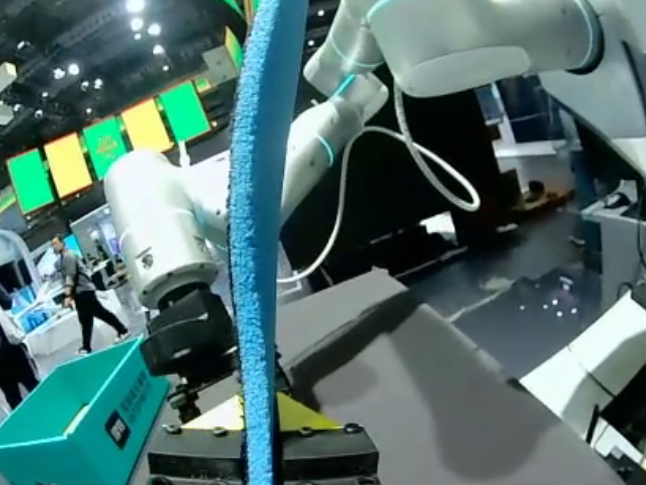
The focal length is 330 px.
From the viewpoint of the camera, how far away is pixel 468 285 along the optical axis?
88.82 inches

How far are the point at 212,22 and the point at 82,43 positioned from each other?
2.45m

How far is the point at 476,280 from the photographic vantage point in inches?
89.78

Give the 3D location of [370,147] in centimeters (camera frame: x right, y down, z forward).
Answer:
(32.9, -64.0, 219.1)

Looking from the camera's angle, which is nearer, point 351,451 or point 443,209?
point 351,451

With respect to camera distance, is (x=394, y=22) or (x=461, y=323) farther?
(x=461, y=323)

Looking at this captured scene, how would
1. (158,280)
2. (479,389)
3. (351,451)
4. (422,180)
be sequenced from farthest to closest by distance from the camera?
(422,180)
(479,389)
(158,280)
(351,451)

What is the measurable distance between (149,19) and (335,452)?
6.43 m

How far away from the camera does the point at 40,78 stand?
13.044 ft

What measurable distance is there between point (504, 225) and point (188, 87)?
637.1 cm

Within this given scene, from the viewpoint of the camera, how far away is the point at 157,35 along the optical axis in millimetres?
4809

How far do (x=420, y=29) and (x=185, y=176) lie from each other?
30.6cm

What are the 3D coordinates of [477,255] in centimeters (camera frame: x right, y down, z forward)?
(133.4, 8.3, 265.9)

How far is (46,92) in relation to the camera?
4448 millimetres

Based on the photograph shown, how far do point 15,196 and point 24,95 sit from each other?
225.6 centimetres

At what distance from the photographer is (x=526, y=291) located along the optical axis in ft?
6.15

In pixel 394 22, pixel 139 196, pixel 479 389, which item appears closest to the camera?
pixel 394 22

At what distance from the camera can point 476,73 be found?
0.864ft

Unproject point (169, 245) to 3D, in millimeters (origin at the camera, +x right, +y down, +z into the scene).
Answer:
(-153, 1, 311)

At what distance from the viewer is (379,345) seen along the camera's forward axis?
59.9 centimetres

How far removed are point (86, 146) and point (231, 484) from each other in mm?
7764

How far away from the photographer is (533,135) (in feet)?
14.64

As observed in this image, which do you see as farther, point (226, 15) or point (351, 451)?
point (226, 15)
